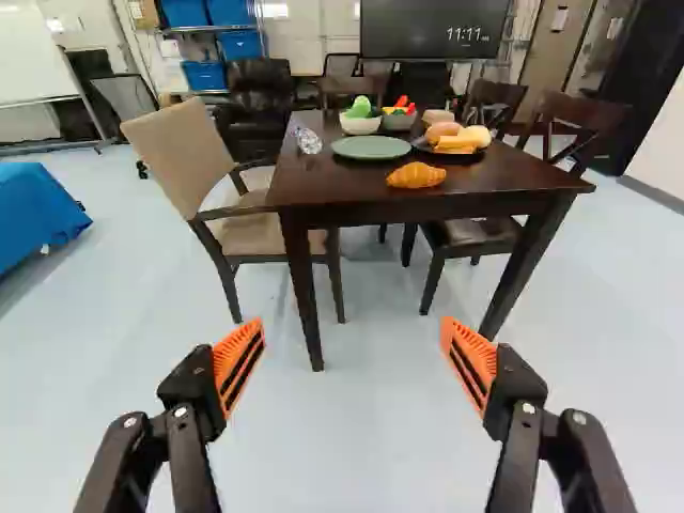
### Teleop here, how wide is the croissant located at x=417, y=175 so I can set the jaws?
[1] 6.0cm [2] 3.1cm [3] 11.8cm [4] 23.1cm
[1] 6.0cm

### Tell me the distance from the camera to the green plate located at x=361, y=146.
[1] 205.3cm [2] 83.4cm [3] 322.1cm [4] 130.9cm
[2] 83.4cm

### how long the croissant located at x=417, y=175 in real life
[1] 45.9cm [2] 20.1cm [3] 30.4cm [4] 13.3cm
[4] 13.3cm

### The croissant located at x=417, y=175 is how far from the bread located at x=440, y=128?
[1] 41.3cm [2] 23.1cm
[1] 41.3cm

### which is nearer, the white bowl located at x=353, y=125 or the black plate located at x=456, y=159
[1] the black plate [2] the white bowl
[1] the black plate

